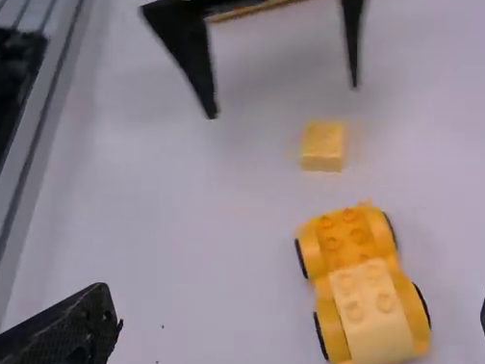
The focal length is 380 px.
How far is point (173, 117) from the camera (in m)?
0.36
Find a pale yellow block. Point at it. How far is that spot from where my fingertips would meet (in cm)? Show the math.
Where the fingertips would meet: pixel (299, 303), depth ≈ 9.5 cm
Pale yellow block: pixel (373, 319), depth ≈ 19.0 cm
Forward = object depth - fingertip depth = 19.0 - 9.5 = 9.5 cm
Right of the fingertips ≈ 3.8 cm
Down from the fingertips ≈ 4.3 cm
Total distance = √(forward² + right² + down²) = √(9.5² + 3.8² + 4.3²) = 11.1 cm
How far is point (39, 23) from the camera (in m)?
0.44
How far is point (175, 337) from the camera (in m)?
0.24
